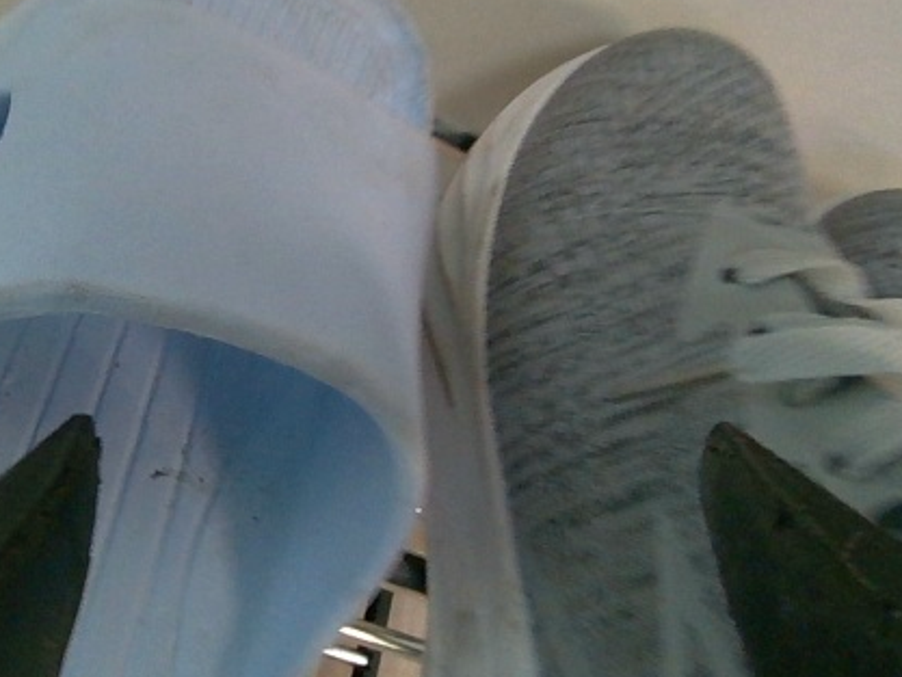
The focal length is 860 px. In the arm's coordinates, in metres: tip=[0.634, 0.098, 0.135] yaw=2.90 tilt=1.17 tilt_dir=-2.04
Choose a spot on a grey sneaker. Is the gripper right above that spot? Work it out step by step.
Grey sneaker: at (641, 290)
Going straight down, the gripper lands at: (199, 561)
Gap right in the image ≈ 0.064 m
Gap up in the image ≈ 0.047 m
Image right, in the arm's axes = (cos(yaw), sin(yaw)) = (cos(2.90), sin(2.90)) = (-0.971, 0.239)
Image up, in the arm's axes = (-sin(yaw), cos(yaw)) = (-0.239, -0.971)
Move = gap right × image right + gap up × image up = 0.064 × (-0.971, 0.239) + 0.047 × (-0.239, -0.971) = (-0.073, -0.030) m
Target = tip + move = (0.634, 0.098) + (-0.073, -0.030) = (0.561, 0.068) m
Length of the move = √((-0.073)² + (-0.030)²) = 0.079 m
Lined up (within 0.02 m)? 0.079 ≥ 0.02, so no
